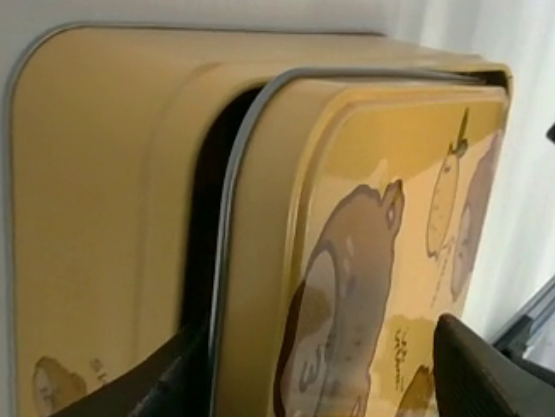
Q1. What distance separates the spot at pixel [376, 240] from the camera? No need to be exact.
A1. 15 centimeters.

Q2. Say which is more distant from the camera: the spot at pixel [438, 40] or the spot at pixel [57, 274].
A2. The spot at pixel [438, 40].

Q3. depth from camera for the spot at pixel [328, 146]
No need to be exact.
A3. 11 centimeters.

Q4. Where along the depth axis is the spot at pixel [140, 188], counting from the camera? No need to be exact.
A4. 14 centimeters.

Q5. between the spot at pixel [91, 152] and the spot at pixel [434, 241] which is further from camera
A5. The spot at pixel [434, 241].

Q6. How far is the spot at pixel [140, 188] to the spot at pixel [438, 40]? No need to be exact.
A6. 23 centimeters.

